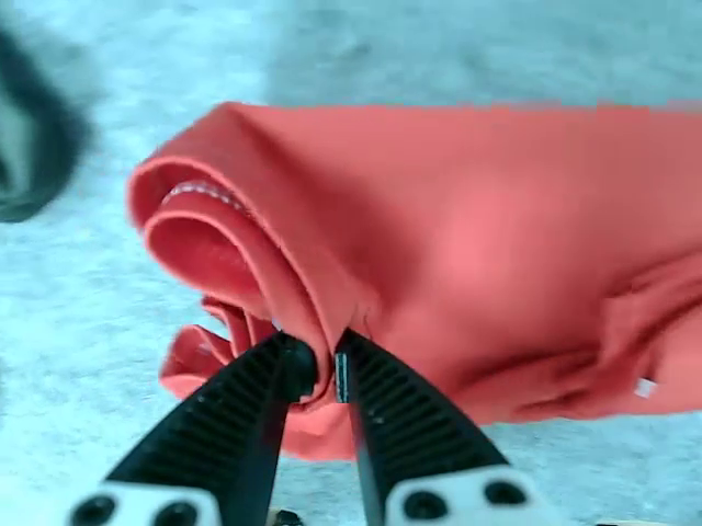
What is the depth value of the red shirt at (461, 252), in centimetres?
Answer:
16.9
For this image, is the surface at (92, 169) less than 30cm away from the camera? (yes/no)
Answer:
Yes.
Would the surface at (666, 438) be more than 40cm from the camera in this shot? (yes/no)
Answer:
No.
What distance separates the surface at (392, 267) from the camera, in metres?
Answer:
0.173
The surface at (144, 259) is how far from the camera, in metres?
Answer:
0.189
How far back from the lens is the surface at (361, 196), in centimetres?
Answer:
16.5
